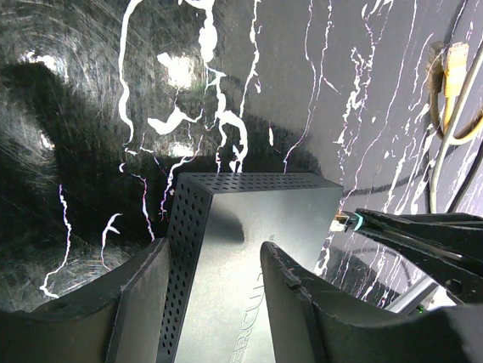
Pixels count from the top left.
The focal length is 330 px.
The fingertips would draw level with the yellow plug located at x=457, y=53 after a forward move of 7 in.
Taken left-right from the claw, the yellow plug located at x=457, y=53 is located 7 in to the right.
